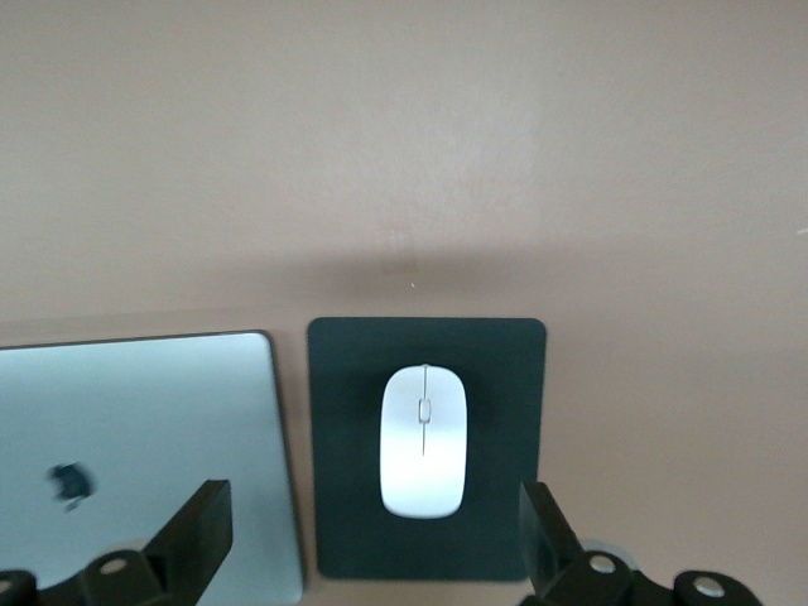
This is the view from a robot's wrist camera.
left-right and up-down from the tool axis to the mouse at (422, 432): right: 2.0 centimeters / down: 3.5 centimeters
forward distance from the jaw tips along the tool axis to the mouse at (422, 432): 16.2 centimeters
